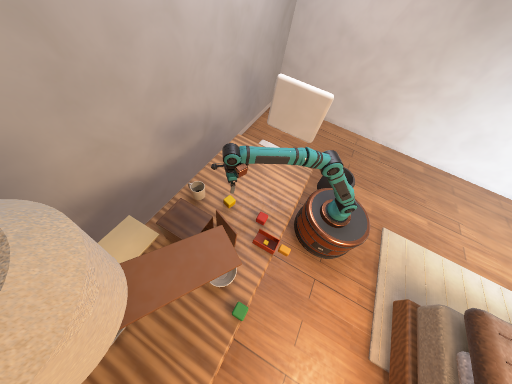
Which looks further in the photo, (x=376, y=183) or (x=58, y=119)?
(x=376, y=183)

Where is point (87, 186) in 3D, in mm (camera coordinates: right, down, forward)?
(-965, -32, 1059)

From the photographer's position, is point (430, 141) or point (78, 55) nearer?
point (78, 55)

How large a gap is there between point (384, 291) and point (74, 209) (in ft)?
8.098

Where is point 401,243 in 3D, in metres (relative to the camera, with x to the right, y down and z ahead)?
(1.611, 0.570, 2.046)

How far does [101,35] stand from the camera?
803mm

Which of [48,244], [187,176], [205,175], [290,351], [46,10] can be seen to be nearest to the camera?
[48,244]

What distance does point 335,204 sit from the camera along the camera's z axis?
60.45 inches

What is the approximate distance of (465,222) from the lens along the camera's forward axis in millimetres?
2412

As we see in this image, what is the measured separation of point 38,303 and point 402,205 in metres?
3.100

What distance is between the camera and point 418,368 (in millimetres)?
1227

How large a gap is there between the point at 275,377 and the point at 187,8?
246.4cm

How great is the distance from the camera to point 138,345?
0.759 metres

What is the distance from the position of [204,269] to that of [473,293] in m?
2.733

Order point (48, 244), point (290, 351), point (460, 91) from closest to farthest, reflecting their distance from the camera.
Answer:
point (48, 244)
point (290, 351)
point (460, 91)

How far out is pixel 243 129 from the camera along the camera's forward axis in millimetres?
2717

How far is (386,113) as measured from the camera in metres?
2.810

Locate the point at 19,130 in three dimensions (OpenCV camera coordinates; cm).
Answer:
(-92.0, -23.9, 71.9)

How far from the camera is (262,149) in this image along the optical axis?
87.3 centimetres

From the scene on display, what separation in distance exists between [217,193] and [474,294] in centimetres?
269.5

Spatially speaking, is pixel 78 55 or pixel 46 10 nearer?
pixel 46 10

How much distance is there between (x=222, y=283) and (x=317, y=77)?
3219 mm

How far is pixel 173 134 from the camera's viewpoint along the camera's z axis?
1.478 metres
